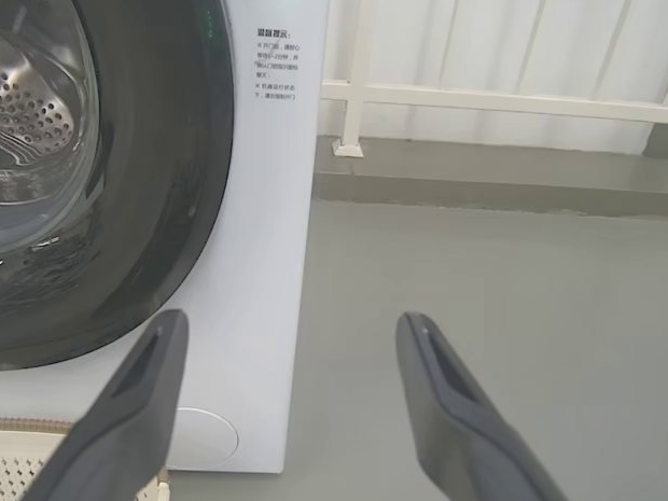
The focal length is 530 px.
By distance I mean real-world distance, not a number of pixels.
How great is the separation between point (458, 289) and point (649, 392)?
29.9 cm

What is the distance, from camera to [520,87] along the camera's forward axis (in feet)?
4.028

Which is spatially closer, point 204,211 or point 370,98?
point 204,211

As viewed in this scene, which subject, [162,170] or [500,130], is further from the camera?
[500,130]

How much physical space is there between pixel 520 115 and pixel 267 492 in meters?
1.110

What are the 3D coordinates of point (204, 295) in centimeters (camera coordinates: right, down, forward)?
(-10.9, 3.9, 43.8)

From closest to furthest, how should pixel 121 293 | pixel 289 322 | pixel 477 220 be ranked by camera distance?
pixel 121 293 → pixel 289 322 → pixel 477 220

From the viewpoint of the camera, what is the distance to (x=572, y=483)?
2.110 feet

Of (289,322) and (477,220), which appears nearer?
(289,322)

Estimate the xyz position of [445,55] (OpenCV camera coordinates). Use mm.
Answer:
(241, -428, 1204)

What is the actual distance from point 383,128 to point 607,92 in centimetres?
49.4

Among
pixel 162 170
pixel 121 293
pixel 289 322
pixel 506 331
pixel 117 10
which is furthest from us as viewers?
pixel 506 331

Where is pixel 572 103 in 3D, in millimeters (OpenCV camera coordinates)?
(515, -319, 1222)

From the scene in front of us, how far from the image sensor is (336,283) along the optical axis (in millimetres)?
906

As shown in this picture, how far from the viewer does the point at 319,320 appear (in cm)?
82.5

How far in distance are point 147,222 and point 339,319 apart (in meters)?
0.515

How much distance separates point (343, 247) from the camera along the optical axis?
1001 millimetres

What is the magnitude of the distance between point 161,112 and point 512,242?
882 mm

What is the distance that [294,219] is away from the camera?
40.5 cm

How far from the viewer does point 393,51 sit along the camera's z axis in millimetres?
1195

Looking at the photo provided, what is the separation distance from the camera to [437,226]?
3.606 feet

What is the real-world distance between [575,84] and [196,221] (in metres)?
1.172

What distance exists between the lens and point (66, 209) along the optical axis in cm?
38.3
